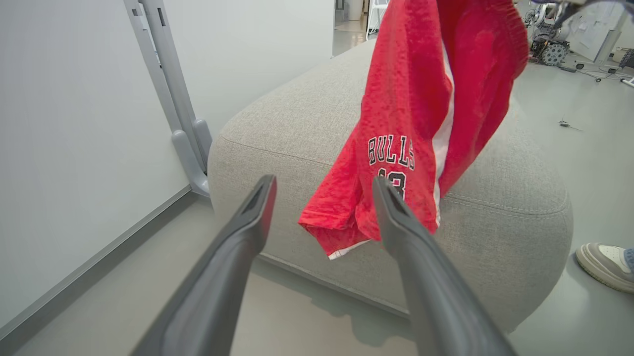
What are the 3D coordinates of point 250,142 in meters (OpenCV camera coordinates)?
(-0.103, -0.042, 0.369)

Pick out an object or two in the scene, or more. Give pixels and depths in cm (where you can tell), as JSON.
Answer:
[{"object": "shorts", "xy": [406, 99]}, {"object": "grey post", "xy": [164, 91], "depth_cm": 53.1}, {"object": "seat", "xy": [297, 113], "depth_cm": 39.5}]

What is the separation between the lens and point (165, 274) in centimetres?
50.4

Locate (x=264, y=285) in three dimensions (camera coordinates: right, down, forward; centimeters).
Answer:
(-11.0, 23.9, 49.9)

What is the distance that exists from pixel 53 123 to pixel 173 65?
0.254 m

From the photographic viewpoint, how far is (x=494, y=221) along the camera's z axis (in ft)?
0.860

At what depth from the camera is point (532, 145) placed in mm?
315

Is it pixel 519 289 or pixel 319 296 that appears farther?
pixel 319 296

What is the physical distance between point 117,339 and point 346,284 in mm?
413

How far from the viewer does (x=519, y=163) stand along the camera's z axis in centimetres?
28.6

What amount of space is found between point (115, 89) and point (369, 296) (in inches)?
22.90

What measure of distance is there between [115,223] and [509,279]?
0.685 m

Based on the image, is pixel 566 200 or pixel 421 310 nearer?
pixel 421 310

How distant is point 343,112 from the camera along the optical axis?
1.280 feet

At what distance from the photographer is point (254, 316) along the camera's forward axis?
1.470ft

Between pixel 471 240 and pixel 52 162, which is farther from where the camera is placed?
pixel 52 162

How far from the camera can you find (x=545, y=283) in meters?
0.261

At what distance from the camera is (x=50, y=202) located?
38.3 centimetres
